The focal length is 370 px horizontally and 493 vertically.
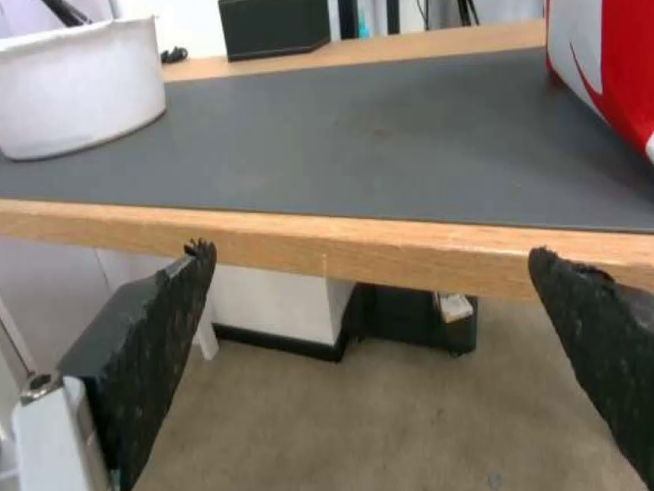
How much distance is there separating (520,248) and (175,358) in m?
0.17

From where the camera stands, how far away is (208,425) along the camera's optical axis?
1140 mm

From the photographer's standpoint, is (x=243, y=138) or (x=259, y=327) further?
(x=259, y=327)

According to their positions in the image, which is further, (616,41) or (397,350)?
(397,350)

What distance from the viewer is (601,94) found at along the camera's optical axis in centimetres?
22.2

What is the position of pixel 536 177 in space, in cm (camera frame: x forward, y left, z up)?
(23.0, -13.2, 3.2)

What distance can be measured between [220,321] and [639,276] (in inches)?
53.96

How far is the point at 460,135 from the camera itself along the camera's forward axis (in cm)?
30.0

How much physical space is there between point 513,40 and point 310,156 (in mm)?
407

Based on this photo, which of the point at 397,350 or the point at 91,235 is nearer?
the point at 91,235

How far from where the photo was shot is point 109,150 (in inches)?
17.10

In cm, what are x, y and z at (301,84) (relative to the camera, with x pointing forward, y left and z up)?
(53.1, 3.5, 17.0)

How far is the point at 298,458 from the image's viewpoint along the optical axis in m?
1.01

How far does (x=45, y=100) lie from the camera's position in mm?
399

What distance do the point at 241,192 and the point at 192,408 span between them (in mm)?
1065

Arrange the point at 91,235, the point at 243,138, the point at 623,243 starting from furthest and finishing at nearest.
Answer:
1. the point at 243,138
2. the point at 91,235
3. the point at 623,243

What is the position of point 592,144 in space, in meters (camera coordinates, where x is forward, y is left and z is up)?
(0.250, -0.183, 0.052)

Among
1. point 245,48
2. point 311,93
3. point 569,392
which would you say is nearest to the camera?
point 311,93

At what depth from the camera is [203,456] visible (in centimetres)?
106.7

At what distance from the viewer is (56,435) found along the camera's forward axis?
0.06m

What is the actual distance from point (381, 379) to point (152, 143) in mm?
909

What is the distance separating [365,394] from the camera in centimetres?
112.9

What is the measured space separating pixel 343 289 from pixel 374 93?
87.9 cm
